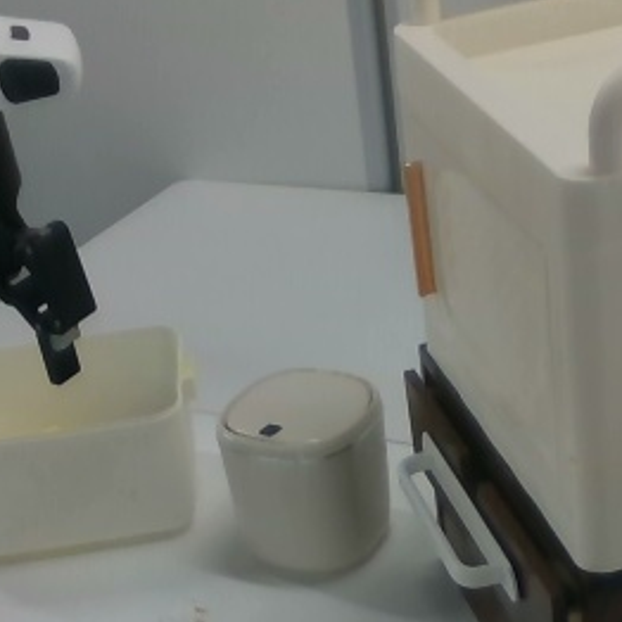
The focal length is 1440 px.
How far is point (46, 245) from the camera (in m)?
0.821
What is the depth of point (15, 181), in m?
0.836
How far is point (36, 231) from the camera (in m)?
0.828
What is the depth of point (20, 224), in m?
0.840
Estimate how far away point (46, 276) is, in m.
0.826
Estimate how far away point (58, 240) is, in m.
0.828
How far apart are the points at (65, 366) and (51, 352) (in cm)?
1.2
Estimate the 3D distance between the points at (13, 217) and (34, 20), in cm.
11.1
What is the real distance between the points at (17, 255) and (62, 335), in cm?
5.4
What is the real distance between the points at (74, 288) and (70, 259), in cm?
2.0
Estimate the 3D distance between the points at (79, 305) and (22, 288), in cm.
3.5
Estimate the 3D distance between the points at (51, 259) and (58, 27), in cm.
13.0
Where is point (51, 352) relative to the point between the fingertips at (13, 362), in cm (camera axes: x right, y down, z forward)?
3.3, -0.1, -4.5
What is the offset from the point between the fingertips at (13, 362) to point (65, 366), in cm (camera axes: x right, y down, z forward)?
4.1, 0.7, -4.1
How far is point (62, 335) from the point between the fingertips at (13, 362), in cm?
6.6
